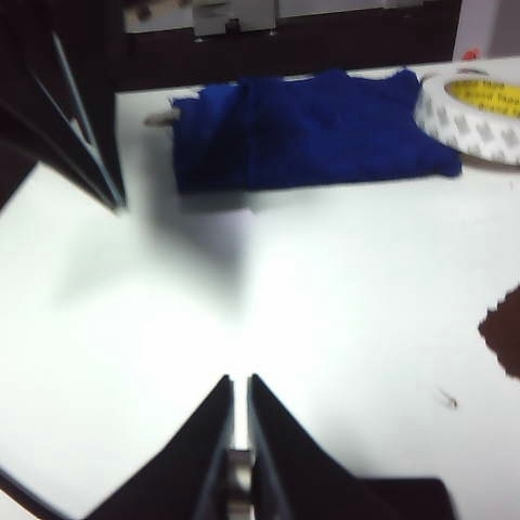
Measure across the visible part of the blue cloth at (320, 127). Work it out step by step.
Actual size ≈ 18.6 cm
Opposite edges: (175, 138), (413, 121)
Size in the image = √((413 - 175)² + (138 - 121)²) = 239 px
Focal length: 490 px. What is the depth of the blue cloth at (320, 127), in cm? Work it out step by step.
Depth = focal length · actual size / size in the image = 490 · 18.6 / 239 = 38.1 cm
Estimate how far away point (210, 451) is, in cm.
7.3
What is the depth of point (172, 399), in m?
0.220
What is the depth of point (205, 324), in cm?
25.3
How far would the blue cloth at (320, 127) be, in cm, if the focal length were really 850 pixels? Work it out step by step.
Depth = focal length · actual size / size in the image = 850 · 18.6 / 239 = 66.2 cm
